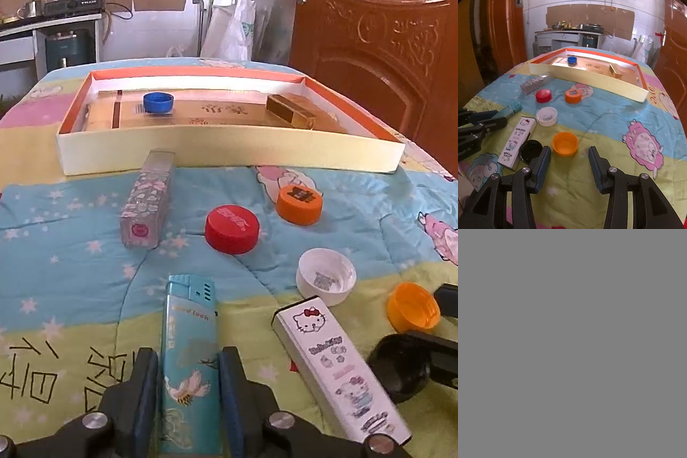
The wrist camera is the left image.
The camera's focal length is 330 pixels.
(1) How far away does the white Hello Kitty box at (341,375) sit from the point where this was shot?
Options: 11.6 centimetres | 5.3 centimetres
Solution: 11.6 centimetres
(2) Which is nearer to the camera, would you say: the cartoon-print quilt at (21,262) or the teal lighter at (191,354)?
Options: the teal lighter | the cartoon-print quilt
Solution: the teal lighter
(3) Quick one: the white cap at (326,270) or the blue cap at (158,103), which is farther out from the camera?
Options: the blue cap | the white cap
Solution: the blue cap
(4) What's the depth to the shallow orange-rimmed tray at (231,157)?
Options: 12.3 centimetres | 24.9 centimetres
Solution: 24.9 centimetres
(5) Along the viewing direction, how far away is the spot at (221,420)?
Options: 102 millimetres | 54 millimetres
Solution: 102 millimetres
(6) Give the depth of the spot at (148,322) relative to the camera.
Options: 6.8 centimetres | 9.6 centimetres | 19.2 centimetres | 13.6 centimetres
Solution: 13.6 centimetres
